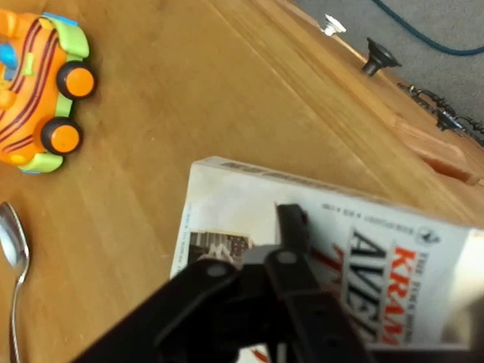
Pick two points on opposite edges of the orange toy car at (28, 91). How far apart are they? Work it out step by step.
Physical size ≈ 11.4 cm
Endpoints: (10, 163), (48, 14)
Apparent size = √((48 - 10)² + (163 - 14)²) = 154 px
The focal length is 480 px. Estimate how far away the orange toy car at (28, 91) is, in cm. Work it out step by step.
Depth = focal length × physical size / apparent size = 480 × 11.4 / 154 = 35.5 cm
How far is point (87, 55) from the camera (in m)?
0.368
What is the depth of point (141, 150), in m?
0.323
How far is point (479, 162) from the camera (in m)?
0.504
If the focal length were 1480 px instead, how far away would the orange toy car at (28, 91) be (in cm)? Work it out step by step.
Depth = focal length × physical size / apparent size = 1480 × 11.4 / 154 = 109.6 cm
